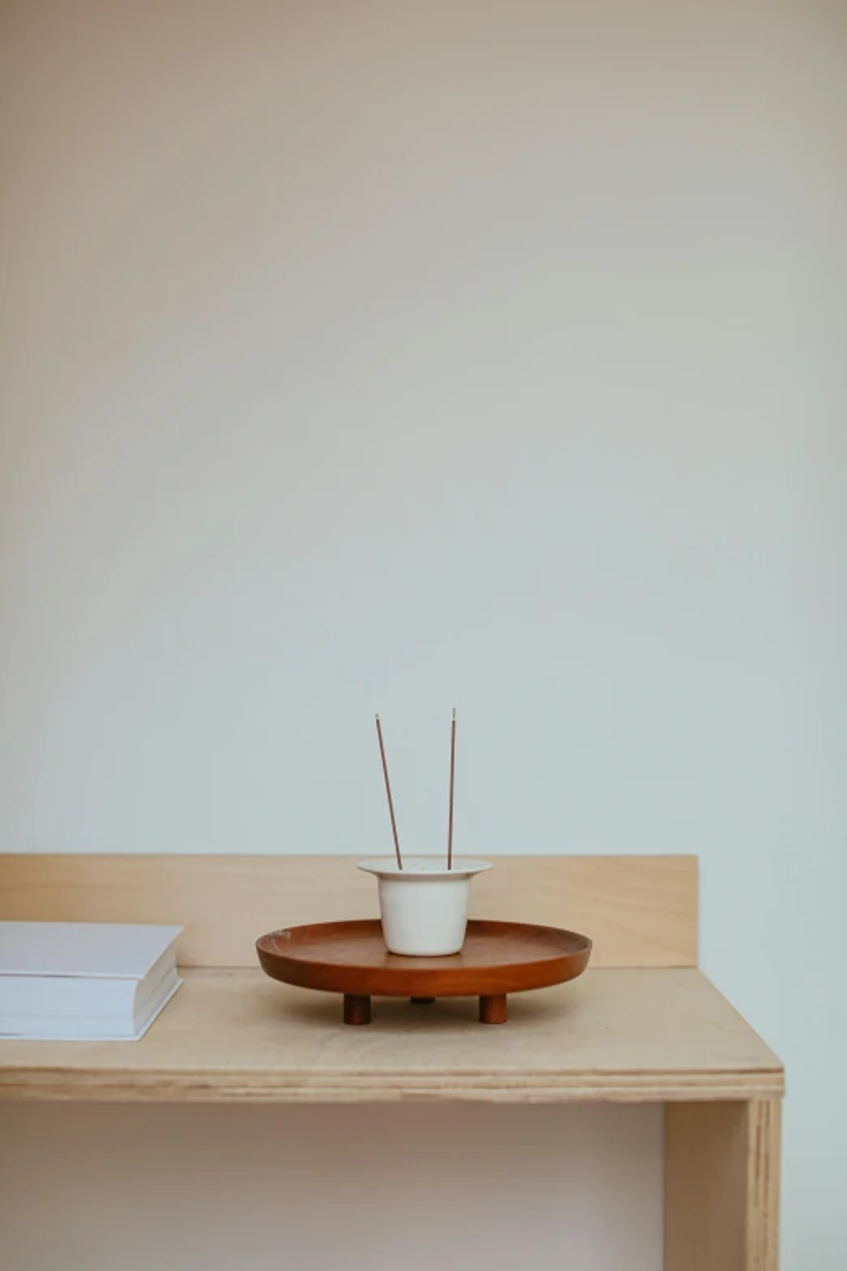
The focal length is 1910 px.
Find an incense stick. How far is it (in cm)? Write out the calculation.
Pixel: (388, 794)
Edge pixels: (377, 716), (401, 869)
Apparent size = sqrt((401 - 377)^2 + (869 - 716)^2) = 155 px
Physical size ≈ 11.9 cm
Depth = focal length * physical size / apparent size = 1910 * 11.9 / 155 = 146.6 cm
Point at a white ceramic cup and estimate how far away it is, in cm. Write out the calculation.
Pixel: (424, 903)
Edge pixels: (422, 856), (425, 956)
Apparent size = sqrt((425 - 422)^2 + (956 - 856)^2) = 100 px
Physical size ≈ 7.3 cm
Depth = focal length * physical size / apparent size = 1910 * 7.3 / 100 = 139.4 cm
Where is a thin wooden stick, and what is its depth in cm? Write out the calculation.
Pixel: (451, 786)
Edge pixels: (450, 869), (453, 708)
Apparent size = sqrt((453 - 450)^2 + (869 - 708)^2) = 161 px
Physical size ≈ 12.6 cm
Depth = focal length * physical size / apparent size = 1910 * 12.6 / 161 = 149.5 cm
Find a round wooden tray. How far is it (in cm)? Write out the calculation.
Pixel: (422, 978)
Edge pixels: (260, 961), (584, 965)
Apparent size = sqrt((584 - 260)^2 + (965 - 961)^2) = 324 px
Physical size ≈ 23.1 cm
Depth = focal length * physical size / apparent size = 1910 * 23.1 / 324 = 136.2 cm
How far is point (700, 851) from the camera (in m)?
1.600
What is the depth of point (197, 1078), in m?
1.269
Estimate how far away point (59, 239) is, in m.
1.643
